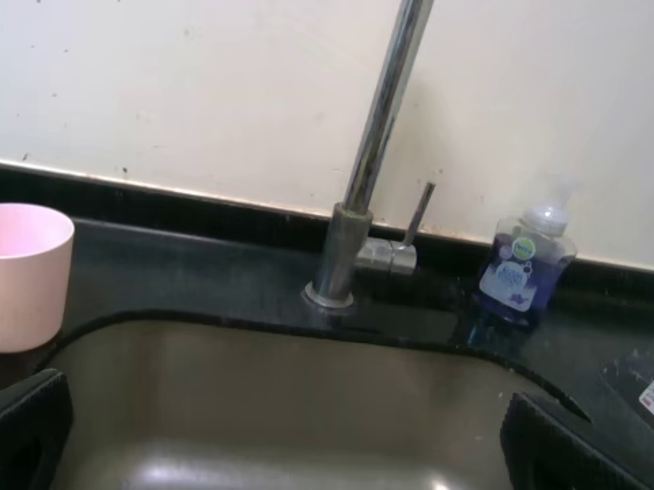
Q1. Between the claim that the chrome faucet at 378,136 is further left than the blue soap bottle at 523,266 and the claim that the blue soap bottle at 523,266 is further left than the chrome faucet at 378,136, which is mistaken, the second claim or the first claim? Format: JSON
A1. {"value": "the second claim"}

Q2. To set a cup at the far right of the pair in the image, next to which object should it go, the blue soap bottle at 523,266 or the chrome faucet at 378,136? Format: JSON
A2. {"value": "the blue soap bottle"}

